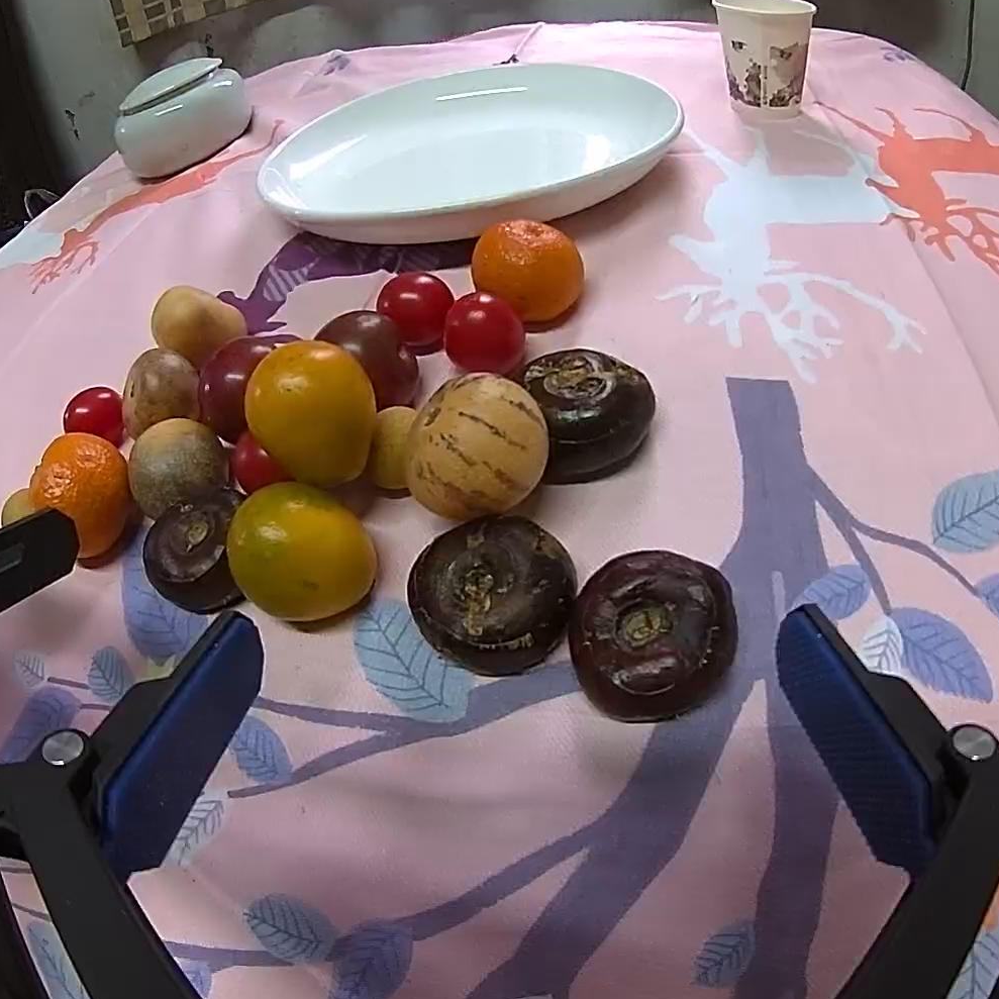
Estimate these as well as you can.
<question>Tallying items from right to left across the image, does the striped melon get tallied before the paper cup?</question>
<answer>No.</answer>
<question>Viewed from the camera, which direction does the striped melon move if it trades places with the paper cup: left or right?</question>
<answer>Right.</answer>
